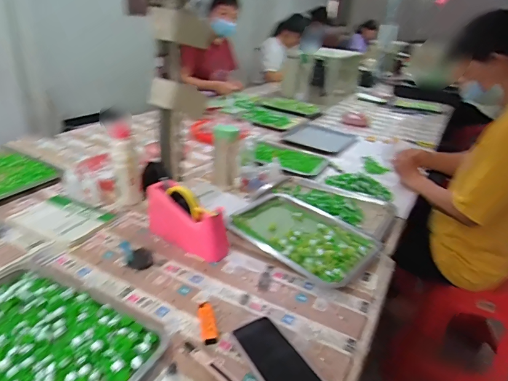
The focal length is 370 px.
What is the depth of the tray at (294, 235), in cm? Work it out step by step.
Edge pixels: (247, 206), (362, 272)
Actual span ~ 30.1 cm
Span in pixels = sqrt((362 - 247)**2 + (272 - 206)**2) = 133 px
Depth = focal length * actual span / span in pixels = 370 * 30.1 / 133 = 83.7 cm
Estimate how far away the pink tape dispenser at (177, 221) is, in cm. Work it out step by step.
Edge pixels: (146, 197), (229, 243)
Actual span ~ 20.3 cm
Span in pixels = sqrt((229 - 146)**2 + (243 - 197)**2) = 95 px
Depth = focal length * actual span / span in pixels = 370 * 20.3 / 95 = 79.1 cm
